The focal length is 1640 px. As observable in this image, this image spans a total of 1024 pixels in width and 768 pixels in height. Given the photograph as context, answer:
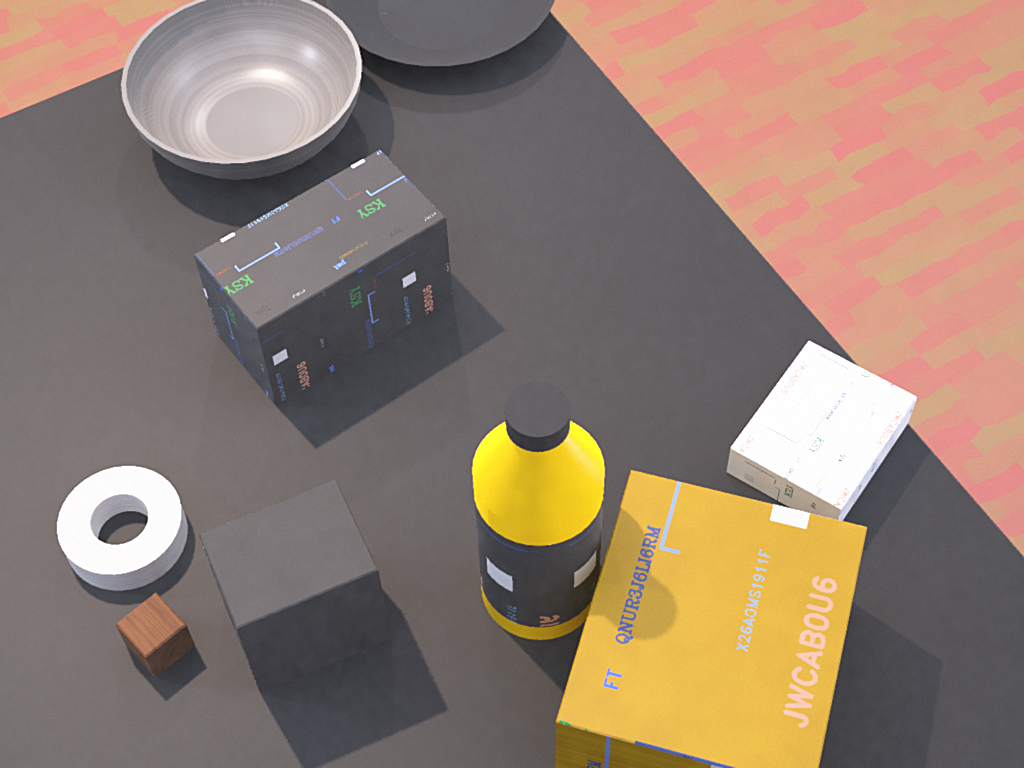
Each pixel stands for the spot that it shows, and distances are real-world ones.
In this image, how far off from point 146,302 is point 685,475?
0.345 metres

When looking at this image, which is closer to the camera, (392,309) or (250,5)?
(392,309)

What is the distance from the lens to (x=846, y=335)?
1.975m

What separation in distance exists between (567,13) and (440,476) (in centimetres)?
148.1

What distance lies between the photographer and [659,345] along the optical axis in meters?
0.978

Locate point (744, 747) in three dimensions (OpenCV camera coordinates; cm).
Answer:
(10.7, 16.7, 75.6)

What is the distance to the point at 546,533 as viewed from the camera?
776 millimetres

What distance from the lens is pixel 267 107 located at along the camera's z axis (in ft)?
3.565

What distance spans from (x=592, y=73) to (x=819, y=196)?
105.0 cm

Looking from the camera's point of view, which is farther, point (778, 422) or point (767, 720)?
point (778, 422)

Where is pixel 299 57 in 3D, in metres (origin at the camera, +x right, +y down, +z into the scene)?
(-0.142, -0.218, 1.098)

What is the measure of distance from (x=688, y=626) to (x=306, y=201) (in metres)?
0.338

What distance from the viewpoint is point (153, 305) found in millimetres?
1002

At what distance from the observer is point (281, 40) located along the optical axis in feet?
3.609

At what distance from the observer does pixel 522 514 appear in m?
0.769

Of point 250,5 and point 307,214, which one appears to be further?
point 250,5

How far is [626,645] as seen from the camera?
2.576 ft
